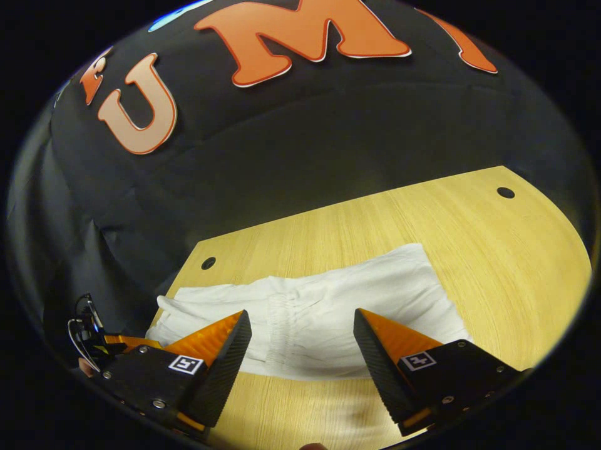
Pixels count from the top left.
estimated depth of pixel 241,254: 20.0 inches.
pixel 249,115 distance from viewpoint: 13.0 inches.
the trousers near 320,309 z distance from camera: 11.2 inches.
